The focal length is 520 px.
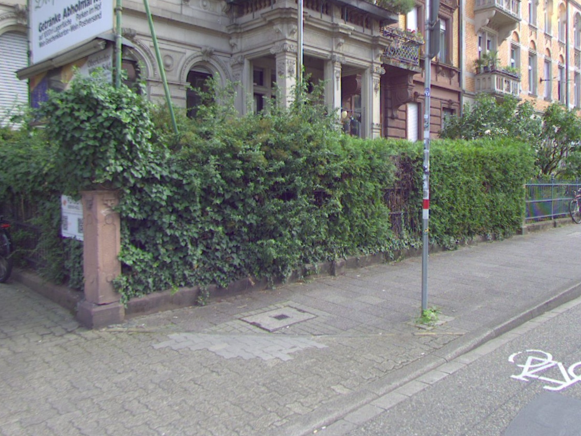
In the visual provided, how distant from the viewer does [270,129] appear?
6.39 metres

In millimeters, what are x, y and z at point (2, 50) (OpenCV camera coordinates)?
(-5631, -3142, 9863)

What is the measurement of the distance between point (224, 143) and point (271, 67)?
9.23 metres

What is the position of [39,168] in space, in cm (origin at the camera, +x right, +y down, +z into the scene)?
(-273, -52, 558)

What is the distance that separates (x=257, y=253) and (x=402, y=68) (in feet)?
45.1

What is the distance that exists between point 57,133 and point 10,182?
201 cm

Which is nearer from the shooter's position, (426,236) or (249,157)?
(249,157)

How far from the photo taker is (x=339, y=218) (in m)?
7.57

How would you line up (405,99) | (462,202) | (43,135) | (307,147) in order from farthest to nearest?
(405,99) > (462,202) > (307,147) > (43,135)

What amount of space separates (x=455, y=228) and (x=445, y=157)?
1427 millimetres

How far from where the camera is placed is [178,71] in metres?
12.4

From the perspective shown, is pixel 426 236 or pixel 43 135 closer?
pixel 43 135

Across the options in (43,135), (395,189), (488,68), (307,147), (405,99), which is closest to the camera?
(43,135)

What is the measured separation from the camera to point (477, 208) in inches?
416

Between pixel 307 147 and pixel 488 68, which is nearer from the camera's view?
pixel 307 147

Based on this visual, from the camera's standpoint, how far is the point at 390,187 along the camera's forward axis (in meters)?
8.65

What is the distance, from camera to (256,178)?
6291mm

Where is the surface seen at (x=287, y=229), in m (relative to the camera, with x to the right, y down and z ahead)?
(-0.04, 0.14, 6.72)

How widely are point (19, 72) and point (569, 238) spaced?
11.2m

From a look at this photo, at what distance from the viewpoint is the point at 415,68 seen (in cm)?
1812

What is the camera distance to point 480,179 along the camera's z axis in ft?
34.8

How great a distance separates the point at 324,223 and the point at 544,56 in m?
28.1

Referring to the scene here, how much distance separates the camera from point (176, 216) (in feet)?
18.3
